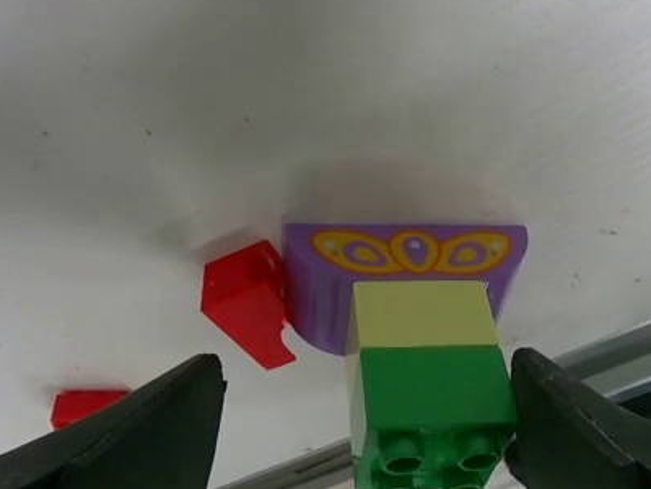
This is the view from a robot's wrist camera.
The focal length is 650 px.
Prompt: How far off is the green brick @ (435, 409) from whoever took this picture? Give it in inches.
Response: About 5.1 inches.

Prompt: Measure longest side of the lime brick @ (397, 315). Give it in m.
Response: About 0.031 meters.

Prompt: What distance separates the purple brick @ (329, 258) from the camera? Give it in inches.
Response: About 6.1 inches.

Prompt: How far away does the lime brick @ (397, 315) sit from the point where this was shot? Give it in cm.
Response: About 14.1 centimeters.

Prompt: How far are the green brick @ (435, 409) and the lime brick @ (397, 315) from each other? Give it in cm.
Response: About 2.3 centimeters.

